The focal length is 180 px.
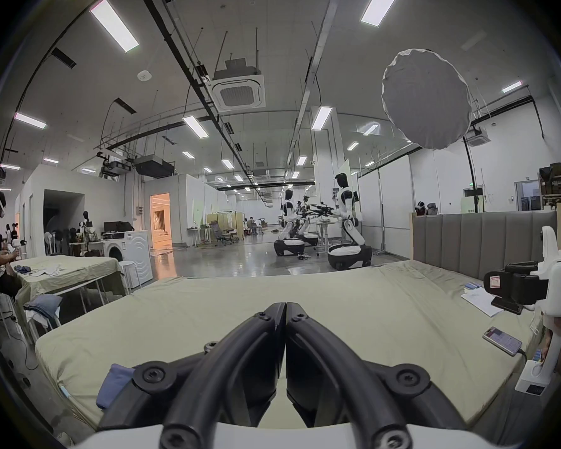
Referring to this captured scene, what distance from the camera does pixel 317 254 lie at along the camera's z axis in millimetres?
4071

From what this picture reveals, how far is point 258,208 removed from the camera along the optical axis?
853.4cm

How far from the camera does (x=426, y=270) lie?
858 mm

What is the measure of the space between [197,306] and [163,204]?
793.1 centimetres

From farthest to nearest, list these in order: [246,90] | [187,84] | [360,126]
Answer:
[360,126] → [187,84] → [246,90]

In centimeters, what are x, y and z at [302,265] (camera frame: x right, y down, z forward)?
(42.3, 77.7, 332.1)

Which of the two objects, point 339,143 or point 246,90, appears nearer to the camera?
point 246,90

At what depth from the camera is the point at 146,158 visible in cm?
512.5

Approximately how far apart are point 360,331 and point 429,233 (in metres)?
0.963

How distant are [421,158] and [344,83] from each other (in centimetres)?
532.6

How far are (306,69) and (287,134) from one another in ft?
12.399

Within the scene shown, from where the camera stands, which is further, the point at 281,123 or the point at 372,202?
the point at 281,123

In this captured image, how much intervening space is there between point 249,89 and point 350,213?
2.858 metres

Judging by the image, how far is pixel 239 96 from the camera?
2.845 meters

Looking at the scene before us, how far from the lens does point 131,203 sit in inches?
227.57

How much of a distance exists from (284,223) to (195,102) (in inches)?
186.03

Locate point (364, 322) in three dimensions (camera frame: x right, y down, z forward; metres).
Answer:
(0.290, 0.339, 0.514)

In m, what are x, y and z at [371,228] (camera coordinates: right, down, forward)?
(2.143, 0.083, 3.857)

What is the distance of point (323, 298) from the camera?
2.521 ft

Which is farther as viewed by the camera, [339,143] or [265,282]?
[339,143]

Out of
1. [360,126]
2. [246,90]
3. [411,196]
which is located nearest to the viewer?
[411,196]

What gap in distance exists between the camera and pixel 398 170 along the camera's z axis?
263.0cm

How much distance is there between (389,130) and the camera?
6.987 m
